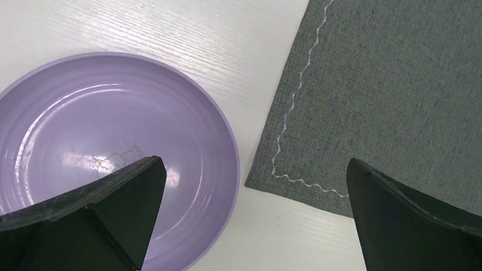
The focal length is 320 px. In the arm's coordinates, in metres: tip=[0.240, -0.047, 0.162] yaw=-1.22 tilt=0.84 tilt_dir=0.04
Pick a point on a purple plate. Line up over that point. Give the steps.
Purple plate: at (90, 113)
Spot straight below the gripper: (209, 128)
Offset right in the image ≈ -0.097 m
Offset up in the image ≈ 0.014 m
Image right, in the arm's axes = (cos(yaw), sin(yaw)) = (cos(-1.22), sin(-1.22)) = (0.344, -0.939)
Image up, in the arm's axes = (-sin(yaw), cos(yaw)) = (0.939, 0.344)
Move = offset right * image right + offset up * image up = -0.097 * (0.344, -0.939) + 0.014 * (0.939, 0.344) = (-0.020, 0.096) m
Goal = tip + move = (0.240, -0.047) + (-0.020, 0.096) = (0.220, 0.049) m
Length of the move = sqrt((-0.020)^2 + 0.096^2) = 0.098 m
Lined up before the move (within 0.02 m)? 0.098 >= 0.02, so no
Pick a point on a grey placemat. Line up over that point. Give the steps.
Grey placemat: at (401, 79)
Spot straight below the gripper: (209, 128)
Offset right in the image ≈ 0.216 m
Offset up in the image ≈ 0.048 m
Image right, in the arm's axes = (cos(yaw), sin(yaw)) = (cos(-1.22), sin(-1.22)) = (0.344, -0.939)
Image up, in the arm's axes = (-sin(yaw), cos(yaw)) = (0.939, 0.344)
Move = offset right * image right + offset up * image up = 0.216 * (0.344, -0.939) + 0.048 * (0.939, 0.344) = (0.119, -0.186) m
Goal = tip + move = (0.240, -0.047) + (0.119, -0.186) = (0.359, -0.233) m
Length of the move = sqrt(0.119^2 + (-0.186)^2) = 0.221 m
Lined up before the move (within 0.02 m)? 0.221 >= 0.02, so no
